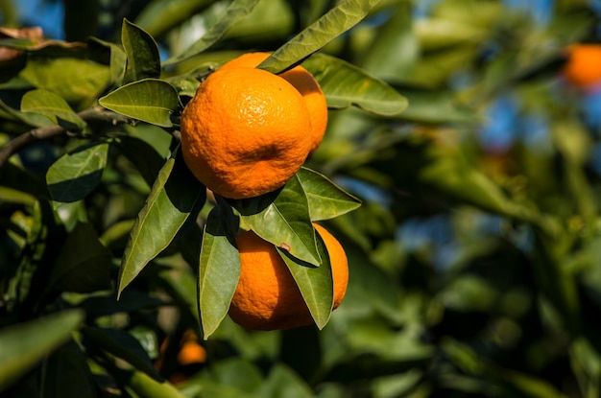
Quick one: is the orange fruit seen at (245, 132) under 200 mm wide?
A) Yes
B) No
A
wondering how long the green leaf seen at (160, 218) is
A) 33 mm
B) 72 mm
B
